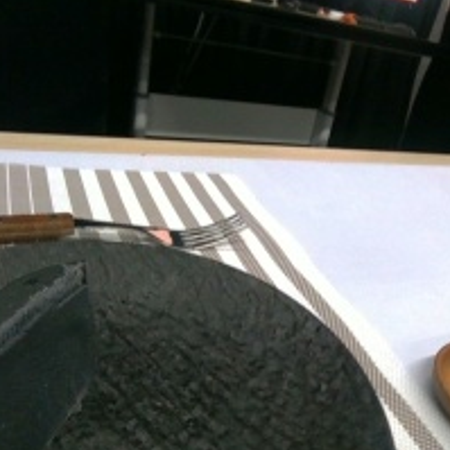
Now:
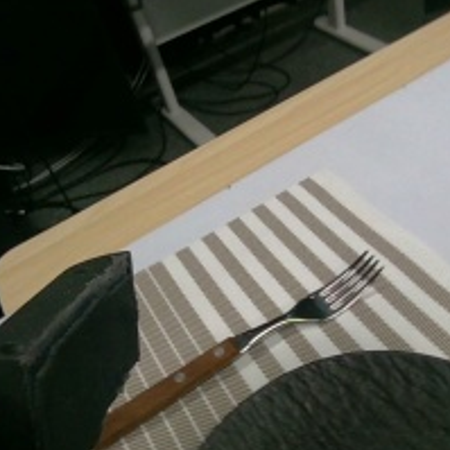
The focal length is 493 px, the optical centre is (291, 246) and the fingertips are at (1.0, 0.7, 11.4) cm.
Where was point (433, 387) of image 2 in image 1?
[228, 285]
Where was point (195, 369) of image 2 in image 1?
[18, 221]
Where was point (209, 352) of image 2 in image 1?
[41, 216]
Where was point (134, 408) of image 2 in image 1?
out of view
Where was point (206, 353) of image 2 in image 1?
[37, 216]
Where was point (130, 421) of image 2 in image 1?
out of view
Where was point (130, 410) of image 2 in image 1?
out of view
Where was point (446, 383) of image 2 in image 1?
[242, 287]
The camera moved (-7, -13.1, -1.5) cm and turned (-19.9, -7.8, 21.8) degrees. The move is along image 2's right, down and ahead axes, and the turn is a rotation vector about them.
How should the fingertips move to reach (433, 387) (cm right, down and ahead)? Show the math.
In image 1: (228, 285)
Lens distortion: small
With the camera's turn undone = (228, 285) rotated by (19.9, 7.8, -21.8) degrees = (280, 123)
Disparity in y = 123 − 387 = -264 px
Pixels from centre = 123 − 246 = -123 px
Depth = (focal length × move down − pixels from centre × move ahead) / disparity = (493 × (-13.1) − (-123) × (-1.5)) / (-264) = (-6458.3 − 184.5) / (-264) = -6642.8 / (-264) = 25.2 cm
Right of the camera = (x − centre x) × depth / focal length = (433 − 291) × 25.2 / 493 = 7.3 cm
Down from the camera = (y − centre y) × depth / focal length = (387 − 246) × 25.2 / 493 = 7.2 cm
Offset = (right, down, depth) − fingertips = (7.3, 7.2, 25.2) − (1.0, 0.7, 11.4) = (6.3, 6.5, 13.8) cm
Between the fingers? no
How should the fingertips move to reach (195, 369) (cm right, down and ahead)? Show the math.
In image 1: (18, 221)
Lens distortion: small
With the camera's turn undone = (18, 221) rotated by (19.9, 7.8, -21.8) degrees = (68, 144)
Disparity in y = 144 − 369 = -225 px
Pixels from centre = 144 − 246 = -102 px
Depth = (focal length × move down − pixels from centre × move ahead) / disparity = (493 × (-13.1) − (-102) × (-1.5)) / (-225) = (-6458.3 − 153) / (-225) = -6611.3 / (-225) = 29.4 cm
Right of the camera = (x − centre x) × depth / focal length = (195 − 291) × 29.4 / 493 = -5.7 cm
Down from the camera = (y − centre y) × depth / focal length = (369 − 246) × 29.4 / 493 = 7.3 cm
Offset = (right, down, depth) − fingertips = (-5.7, 7.3, 29.4) − (1.0, 0.7, 11.4) = (-6.7, 6.6, 18.0) cm
Between the fingers? no
